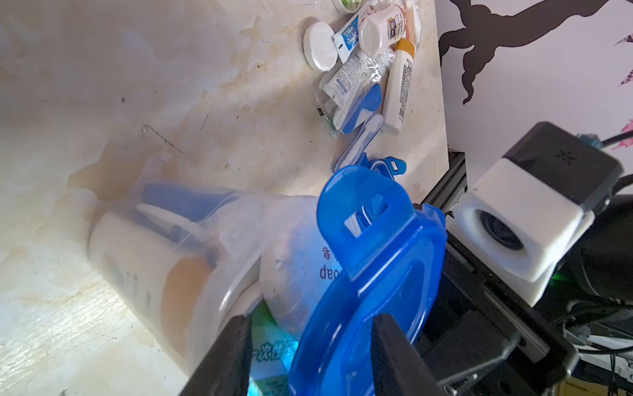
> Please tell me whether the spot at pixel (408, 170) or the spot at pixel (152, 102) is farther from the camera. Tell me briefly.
The spot at pixel (408, 170).
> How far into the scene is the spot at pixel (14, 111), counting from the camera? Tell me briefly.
Close to 0.149 m.
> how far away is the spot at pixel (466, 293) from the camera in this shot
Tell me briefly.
Roughly 0.177 m from the viewpoint.
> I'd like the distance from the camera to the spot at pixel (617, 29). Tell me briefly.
Roughly 0.479 m.
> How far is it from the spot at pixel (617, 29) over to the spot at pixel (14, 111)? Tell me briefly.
Roughly 0.725 m in a straight line.
